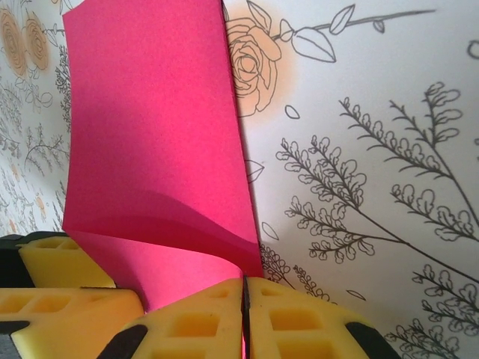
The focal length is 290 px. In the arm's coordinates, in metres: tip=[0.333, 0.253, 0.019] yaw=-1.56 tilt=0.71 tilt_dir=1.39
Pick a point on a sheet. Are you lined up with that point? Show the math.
Sheet: at (150, 134)
Where the gripper would land if lowered straight down: (257, 280)
Offset right in the picture ≈ -0.046 m
Offset up in the picture ≈ 0.045 m
Picture right, in the arm's axes = (cos(yaw), sin(yaw)) = (cos(-1.56), sin(-1.56)) = (0.011, -1.000)
Picture up, in the arm's axes = (-sin(yaw), cos(yaw)) = (1.000, 0.011)
Move = offset right · picture right + offset up · picture up = -0.046 · (0.011, -1.000) + 0.045 · (1.000, 0.011) = (0.044, 0.046) m
New position = tip + move = (0.333, 0.253) + (0.044, 0.046) = (0.377, 0.299) m
Distance to move = √(0.044² + 0.046²) = 0.064 m
Lined up (within 0.02 m)? 0.064 ≥ 0.02, so no
